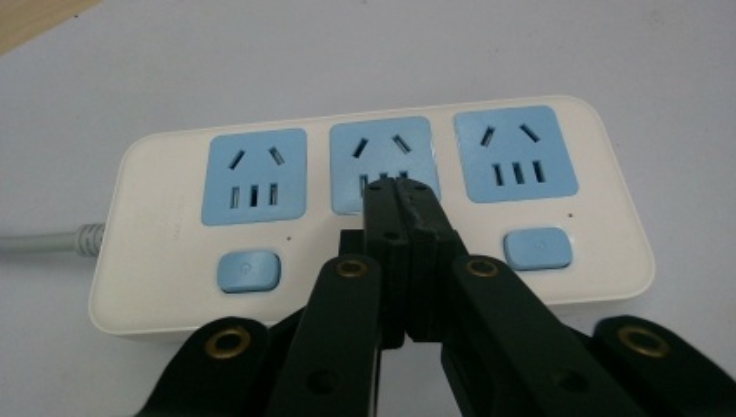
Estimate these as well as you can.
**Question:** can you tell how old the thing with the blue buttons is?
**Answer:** No, its age can't be told from the photo.

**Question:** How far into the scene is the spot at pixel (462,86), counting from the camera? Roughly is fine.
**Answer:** 0.17 m

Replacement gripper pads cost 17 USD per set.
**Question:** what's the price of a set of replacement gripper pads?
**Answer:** 17 USD

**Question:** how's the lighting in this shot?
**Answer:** Dim but even

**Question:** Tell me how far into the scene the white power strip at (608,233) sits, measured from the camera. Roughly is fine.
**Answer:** 0.11 m

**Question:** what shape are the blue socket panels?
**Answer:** They're roughly square with rounded corners.

